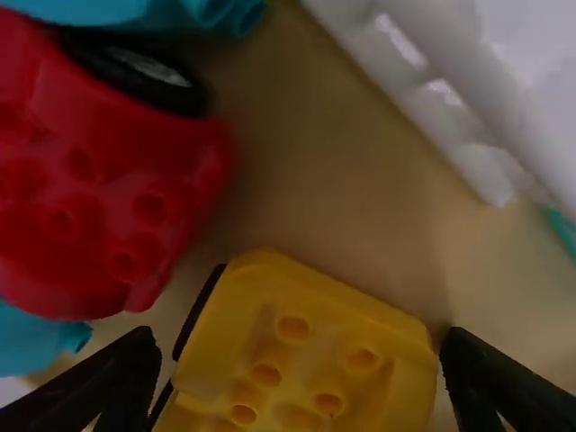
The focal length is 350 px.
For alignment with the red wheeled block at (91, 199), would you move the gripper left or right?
left
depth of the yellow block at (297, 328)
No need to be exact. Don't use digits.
three inches
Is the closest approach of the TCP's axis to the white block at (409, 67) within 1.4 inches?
no
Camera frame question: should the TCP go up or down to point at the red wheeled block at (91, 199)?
up
